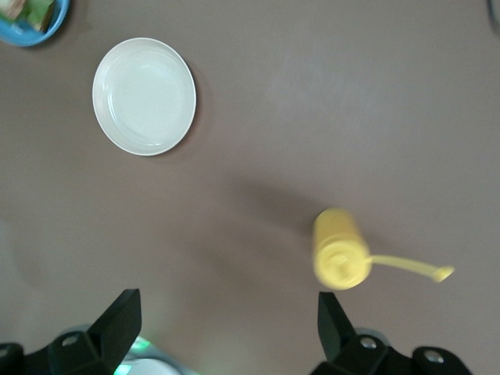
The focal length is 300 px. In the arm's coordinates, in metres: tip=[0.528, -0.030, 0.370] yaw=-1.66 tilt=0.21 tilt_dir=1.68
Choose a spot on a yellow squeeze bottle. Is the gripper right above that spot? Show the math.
Yellow squeeze bottle: at (341, 248)
Where the gripper would land: (286, 189)
Gap right in the image ≈ 0.077 m
Gap up in the image ≈ -0.043 m
Image right, in the arm's axes = (cos(yaw), sin(yaw)) = (cos(-1.66), sin(-1.66)) = (-0.089, -0.996)
Image up, in the arm's axes = (-sin(yaw), cos(yaw)) = (0.996, -0.089)
Move = gap right × image right + gap up × image up = 0.077 × (-0.089, -0.996) + (-0.043) × (0.996, -0.089) = (-0.050, -0.073) m
New position = tip + move = (0.528, -0.030) + (-0.050, -0.073) = (0.478, -0.103) m
Distance to move = √((-0.050)² + (-0.073)²) = 0.088 m
Lined up (within 0.02 m)? 0.088 ≥ 0.02, so no
